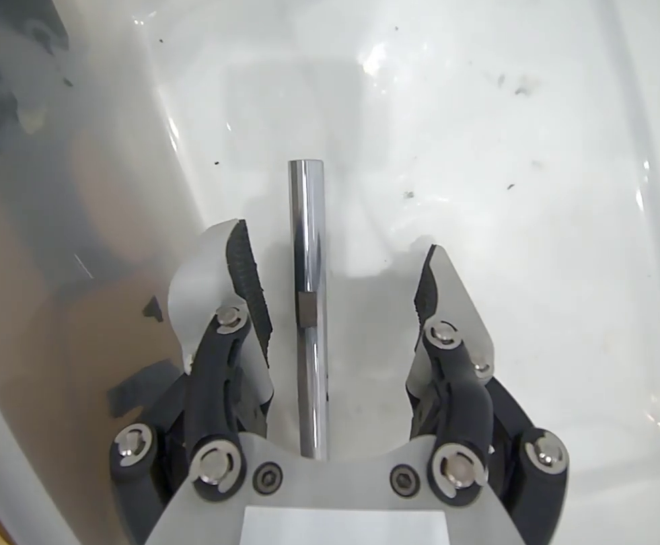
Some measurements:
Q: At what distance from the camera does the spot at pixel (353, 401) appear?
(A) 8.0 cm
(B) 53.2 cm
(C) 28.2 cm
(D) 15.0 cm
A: (D) 15.0 cm
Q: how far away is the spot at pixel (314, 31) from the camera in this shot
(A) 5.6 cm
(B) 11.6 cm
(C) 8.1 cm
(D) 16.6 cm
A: (B) 11.6 cm
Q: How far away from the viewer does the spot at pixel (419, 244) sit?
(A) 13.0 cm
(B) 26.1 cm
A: (A) 13.0 cm
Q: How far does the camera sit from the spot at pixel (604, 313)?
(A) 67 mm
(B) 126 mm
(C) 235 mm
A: (B) 126 mm
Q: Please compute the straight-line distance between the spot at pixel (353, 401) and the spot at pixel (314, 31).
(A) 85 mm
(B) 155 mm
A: (B) 155 mm
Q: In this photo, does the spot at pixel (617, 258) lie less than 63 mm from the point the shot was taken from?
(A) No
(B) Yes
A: (A) No
